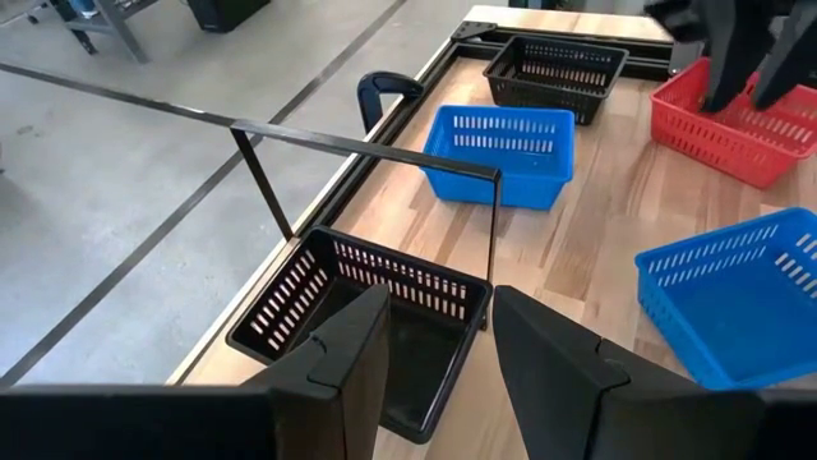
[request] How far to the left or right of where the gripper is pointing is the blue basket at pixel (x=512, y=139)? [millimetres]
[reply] 110 millimetres to the right.
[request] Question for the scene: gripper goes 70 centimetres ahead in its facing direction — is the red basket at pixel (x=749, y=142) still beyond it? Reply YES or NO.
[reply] NO.
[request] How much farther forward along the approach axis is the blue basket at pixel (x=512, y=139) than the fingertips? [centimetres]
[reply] 41.0 centimetres.
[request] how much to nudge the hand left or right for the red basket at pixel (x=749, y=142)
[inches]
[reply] 12.6 inches to the right.
